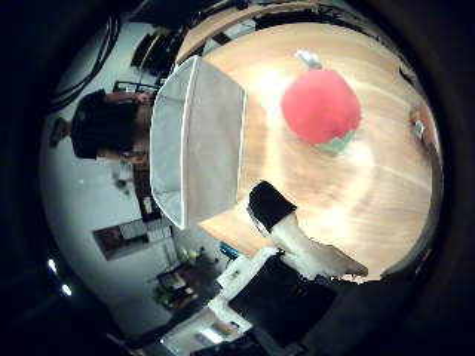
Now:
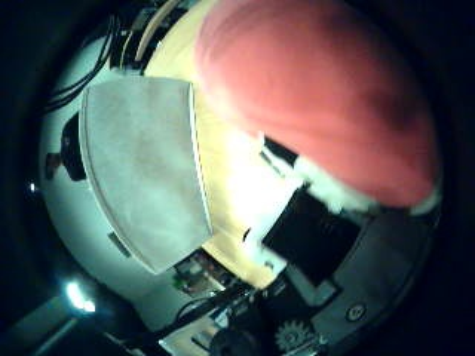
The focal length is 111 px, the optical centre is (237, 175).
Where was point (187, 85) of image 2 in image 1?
[243, 91]
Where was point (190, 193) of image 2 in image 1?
[235, 154]
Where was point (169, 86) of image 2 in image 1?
[238, 88]
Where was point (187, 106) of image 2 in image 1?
[243, 102]
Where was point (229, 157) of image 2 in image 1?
[268, 130]
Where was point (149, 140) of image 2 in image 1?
[226, 109]
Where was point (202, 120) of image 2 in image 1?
[252, 112]
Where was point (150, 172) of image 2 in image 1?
[222, 127]
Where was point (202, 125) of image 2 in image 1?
[251, 114]
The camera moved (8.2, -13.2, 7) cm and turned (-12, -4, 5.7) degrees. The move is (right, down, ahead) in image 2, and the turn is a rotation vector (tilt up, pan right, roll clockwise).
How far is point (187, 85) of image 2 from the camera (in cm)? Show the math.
Same point in image 1: (243, 91)
Lens distortion: too large to triangulate
Depth by eye ≈ 12.6 cm
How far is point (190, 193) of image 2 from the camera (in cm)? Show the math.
Same point in image 1: (235, 154)
Lens distortion: small
Corrected for the turn = (235, 154) rotated by (12, 4, -5.7) degrees = (239, 128)
Shift in y = 128 - 193 = -65 px
Pixels from centre = 128 - 175 = -47 px
Depth = (focal length × move down - pixels from centre × move ahead) / shift = (111 × (-13.2) - (-47) × 7) / (-65) = (-1465.2 - (-329)) / (-65) = -1136.2 / (-65) = 17.5 cm
